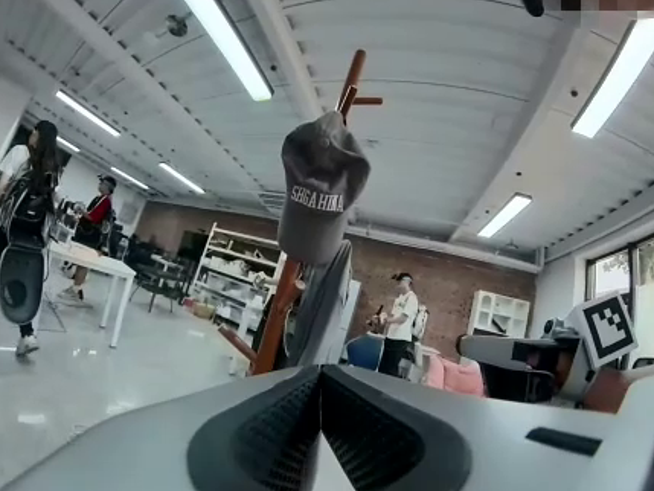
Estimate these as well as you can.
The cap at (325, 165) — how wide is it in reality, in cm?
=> Just about 12.4 centimeters.
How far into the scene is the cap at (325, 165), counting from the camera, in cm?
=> It's 35.4 centimeters away.
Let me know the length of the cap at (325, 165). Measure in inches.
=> Roughly 10.5 inches.
